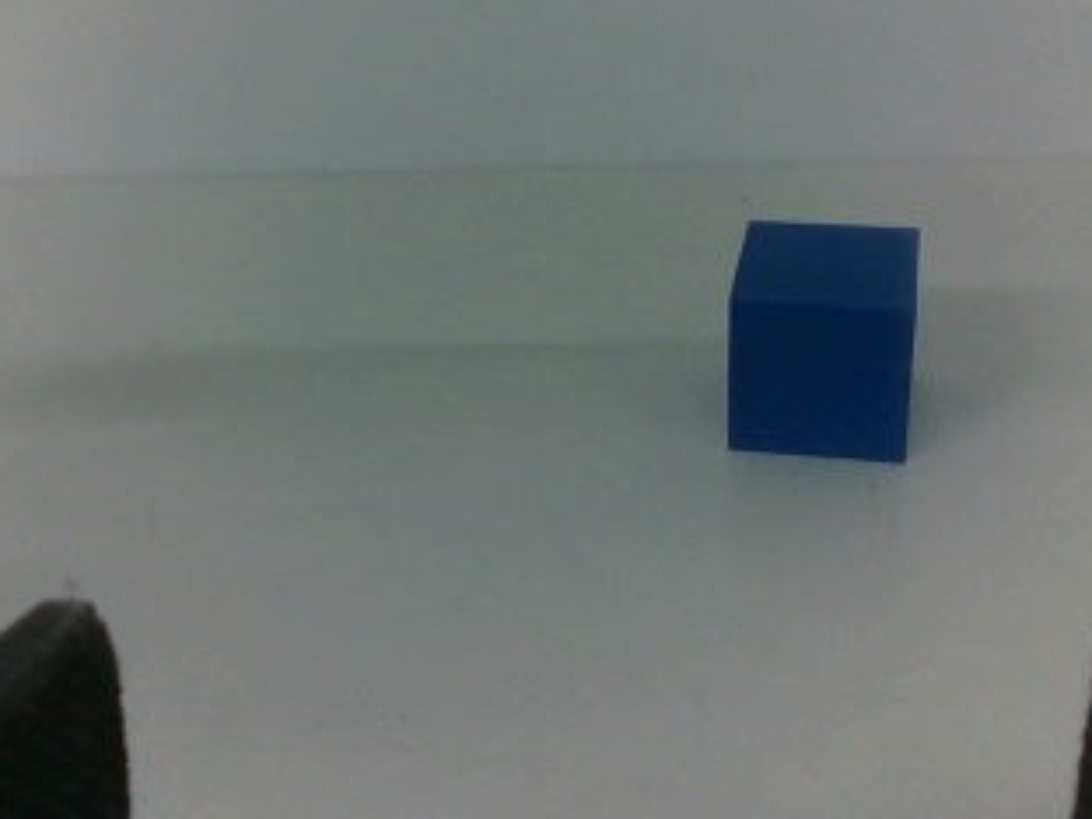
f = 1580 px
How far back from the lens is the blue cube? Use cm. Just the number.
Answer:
44.1
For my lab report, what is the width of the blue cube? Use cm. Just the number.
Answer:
4.9
